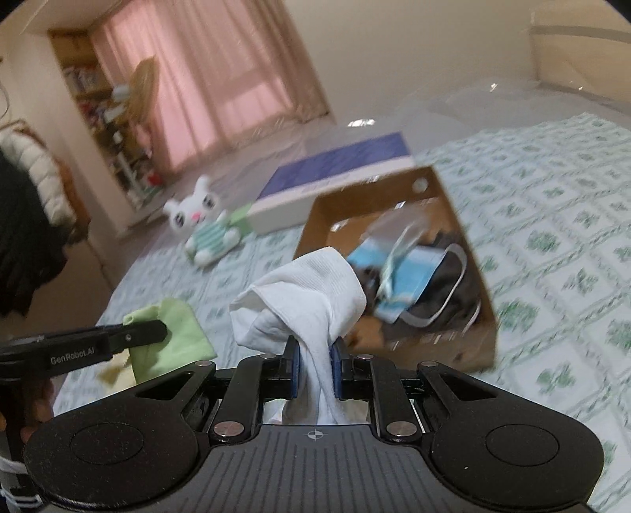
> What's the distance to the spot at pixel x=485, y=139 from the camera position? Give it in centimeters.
~59.5 centimeters
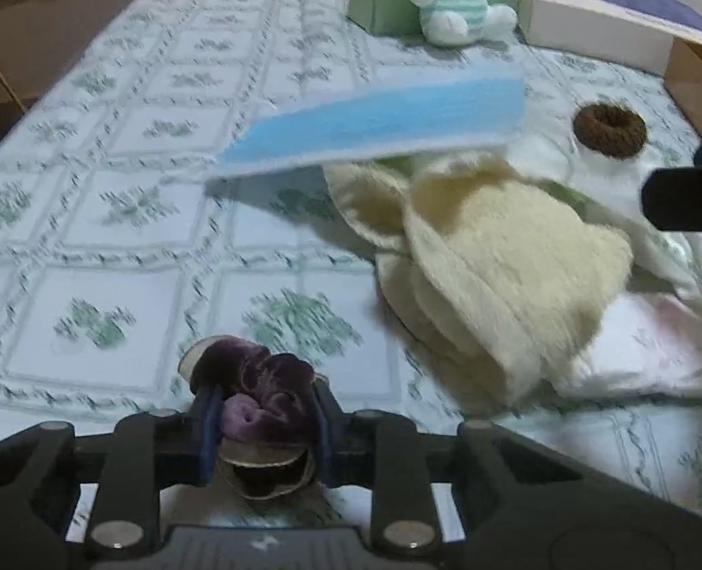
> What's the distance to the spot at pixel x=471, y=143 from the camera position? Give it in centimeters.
~20.6 centimeters
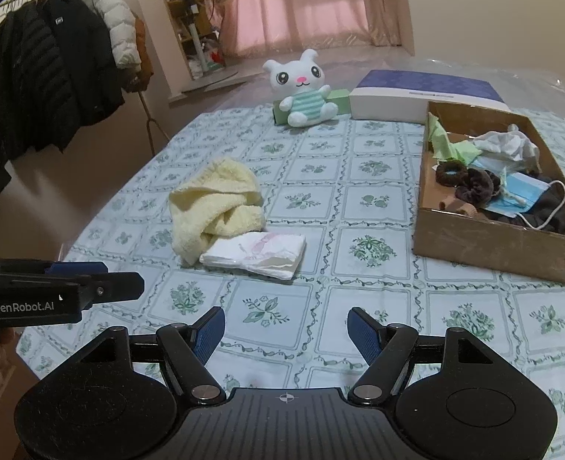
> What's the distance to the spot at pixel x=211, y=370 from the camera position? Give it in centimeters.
~23.5 centimeters
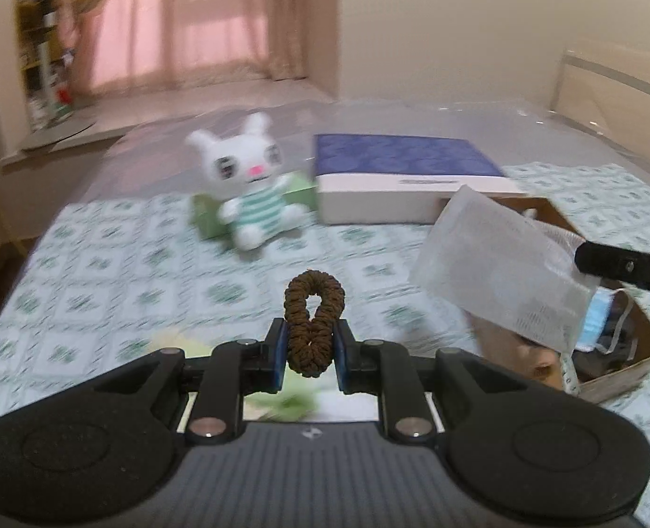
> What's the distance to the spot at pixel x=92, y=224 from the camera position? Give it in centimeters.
~52.0 centimeters
